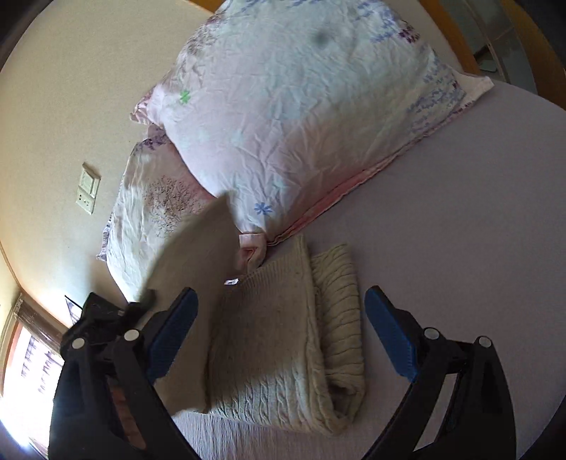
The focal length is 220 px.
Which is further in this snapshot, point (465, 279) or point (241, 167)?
point (241, 167)

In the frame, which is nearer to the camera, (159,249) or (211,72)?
(211,72)

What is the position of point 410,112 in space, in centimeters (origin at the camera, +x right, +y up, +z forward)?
(14.8, 13.8, 19.2)

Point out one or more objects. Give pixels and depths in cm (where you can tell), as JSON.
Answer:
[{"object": "sleeve", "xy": [340, 311]}, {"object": "lilac bed sheet", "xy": [460, 219], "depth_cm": 14.0}, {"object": "wall switch", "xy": [88, 188]}, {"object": "cream cable-knit sweater", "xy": [283, 336]}]

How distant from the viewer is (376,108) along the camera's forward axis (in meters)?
0.194

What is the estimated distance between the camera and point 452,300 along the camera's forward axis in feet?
0.379

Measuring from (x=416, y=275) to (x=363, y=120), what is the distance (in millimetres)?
169

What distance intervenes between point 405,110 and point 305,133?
12.3 cm

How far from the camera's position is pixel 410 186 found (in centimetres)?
20.6

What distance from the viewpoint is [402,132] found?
21.3 cm

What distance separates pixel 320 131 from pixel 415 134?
4.94 inches

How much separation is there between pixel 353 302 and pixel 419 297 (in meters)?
0.060

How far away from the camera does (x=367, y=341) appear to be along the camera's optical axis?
152mm

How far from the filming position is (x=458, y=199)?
0.149 m

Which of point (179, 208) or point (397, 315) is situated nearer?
point (397, 315)

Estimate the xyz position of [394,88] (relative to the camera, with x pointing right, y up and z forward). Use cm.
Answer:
(12.3, 15.5, 17.5)

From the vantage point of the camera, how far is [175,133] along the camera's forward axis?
0.282m

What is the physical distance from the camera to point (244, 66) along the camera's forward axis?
0.603ft
